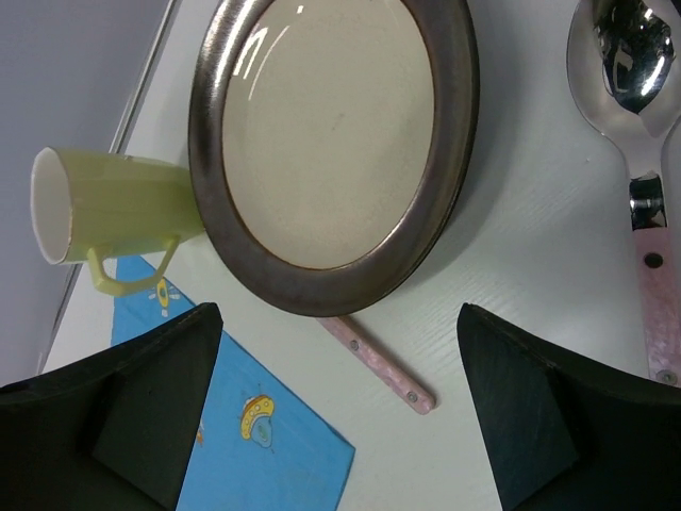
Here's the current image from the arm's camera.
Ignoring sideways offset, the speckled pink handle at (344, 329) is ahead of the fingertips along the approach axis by 6 cm.
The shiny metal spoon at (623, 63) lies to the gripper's right.
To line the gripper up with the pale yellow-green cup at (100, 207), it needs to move 16 cm to the left.
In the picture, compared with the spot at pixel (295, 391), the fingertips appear higher.
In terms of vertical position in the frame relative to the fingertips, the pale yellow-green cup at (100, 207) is further up.
